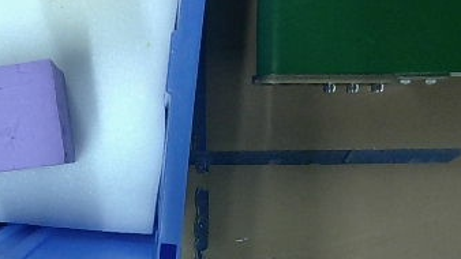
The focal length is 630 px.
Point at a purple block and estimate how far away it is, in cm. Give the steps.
Location: (7, 107)
Endpoints: (4, 66), (17, 167)
Apparent size = sqrt((17 - 4)^2 + (167 - 66)^2) = 102 px
Real size: about 5.7 cm
Distance from the camera = focal length * real size / apparent size = 630 * 5.7 / 102 = 35.2 cm
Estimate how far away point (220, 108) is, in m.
0.442
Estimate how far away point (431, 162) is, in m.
0.442
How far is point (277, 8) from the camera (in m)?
0.368
